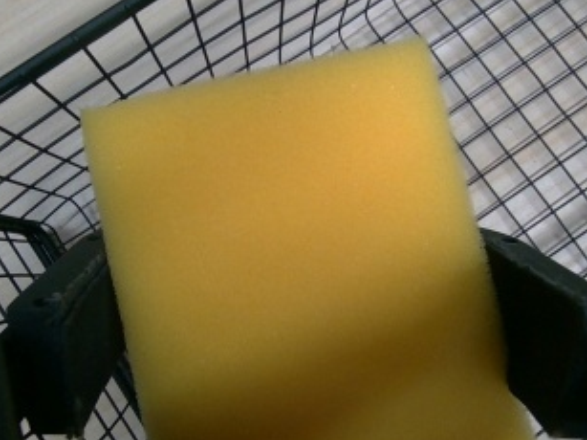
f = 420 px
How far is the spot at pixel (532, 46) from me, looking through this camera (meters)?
0.168 meters.
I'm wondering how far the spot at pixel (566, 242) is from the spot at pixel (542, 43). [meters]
0.077 meters.
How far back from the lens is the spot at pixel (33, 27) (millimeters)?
157 millimeters.
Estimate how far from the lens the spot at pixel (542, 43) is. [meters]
0.168 meters.
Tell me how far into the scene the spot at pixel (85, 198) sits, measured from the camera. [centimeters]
15.1 centimeters.
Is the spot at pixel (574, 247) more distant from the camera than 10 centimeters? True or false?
True.
